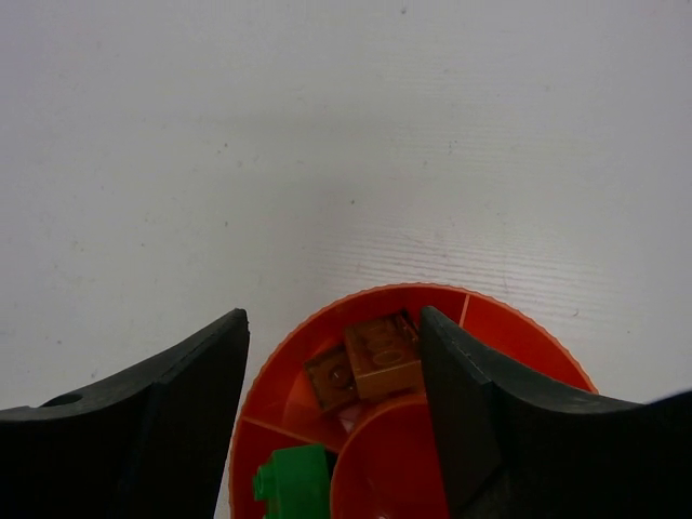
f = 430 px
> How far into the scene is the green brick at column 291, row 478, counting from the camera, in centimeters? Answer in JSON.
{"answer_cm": 14.9}
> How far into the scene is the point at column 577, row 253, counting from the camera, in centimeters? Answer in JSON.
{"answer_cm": 26.3}
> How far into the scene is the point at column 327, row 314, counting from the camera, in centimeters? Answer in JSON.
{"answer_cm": 17.9}
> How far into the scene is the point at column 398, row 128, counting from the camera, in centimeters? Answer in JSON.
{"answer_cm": 29.3}
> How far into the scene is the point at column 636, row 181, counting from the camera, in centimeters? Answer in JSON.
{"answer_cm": 26.9}
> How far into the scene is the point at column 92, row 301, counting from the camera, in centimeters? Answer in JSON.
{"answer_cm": 28.8}
